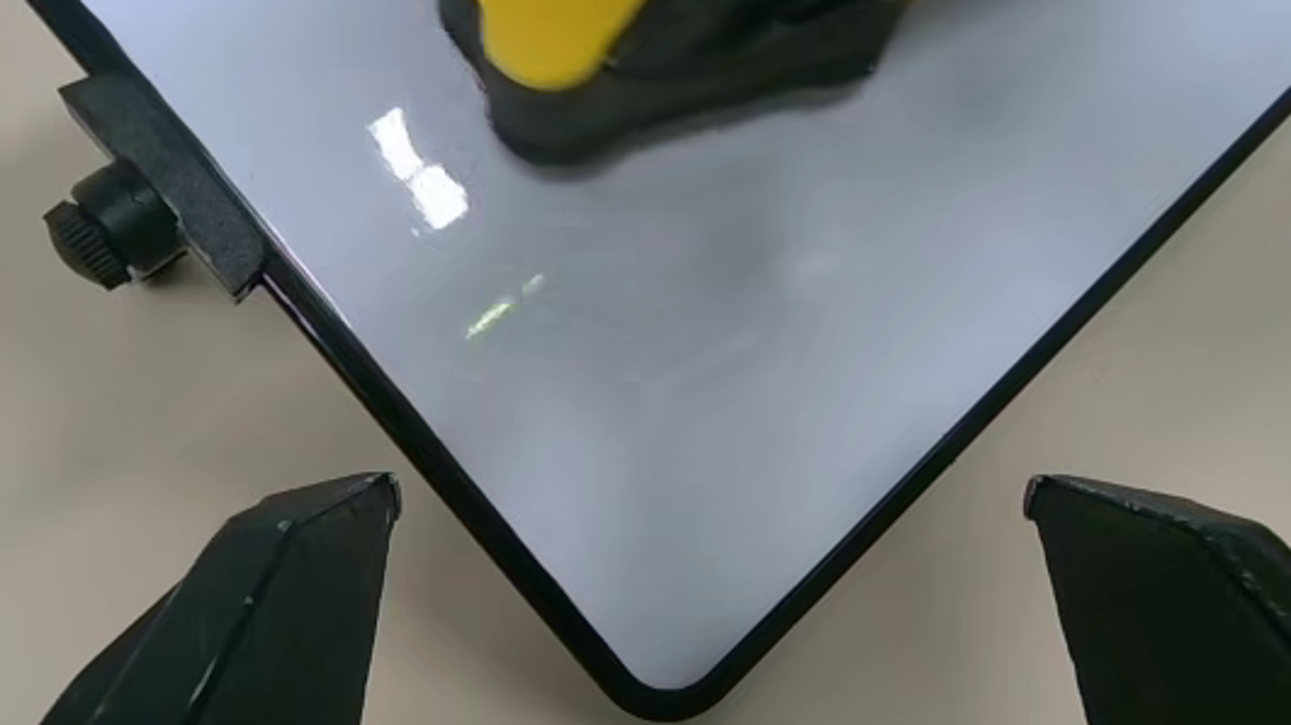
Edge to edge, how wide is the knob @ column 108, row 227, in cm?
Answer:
1.4 cm
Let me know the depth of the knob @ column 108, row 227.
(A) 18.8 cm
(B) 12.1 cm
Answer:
(B)
